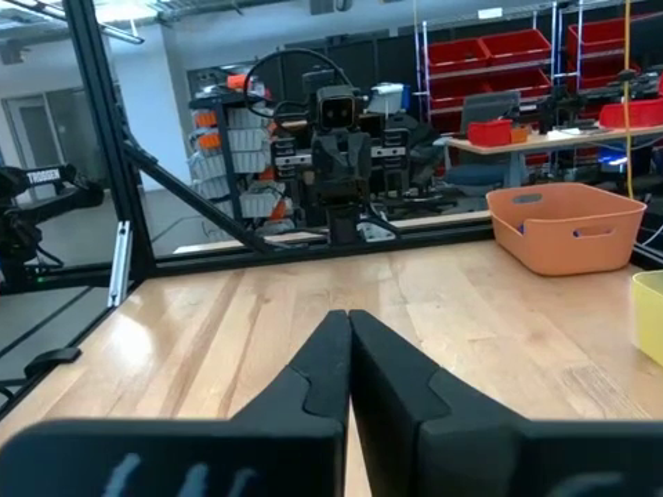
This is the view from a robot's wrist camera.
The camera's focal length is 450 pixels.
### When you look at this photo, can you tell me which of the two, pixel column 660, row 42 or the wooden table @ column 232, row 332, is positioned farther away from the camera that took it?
pixel column 660, row 42

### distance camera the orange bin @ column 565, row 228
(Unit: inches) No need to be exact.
22

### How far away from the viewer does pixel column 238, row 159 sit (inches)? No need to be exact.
122

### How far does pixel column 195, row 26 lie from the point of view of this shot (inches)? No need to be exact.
183

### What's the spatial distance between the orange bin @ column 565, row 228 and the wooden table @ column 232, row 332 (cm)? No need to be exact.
42

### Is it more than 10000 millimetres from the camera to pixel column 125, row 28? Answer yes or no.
No

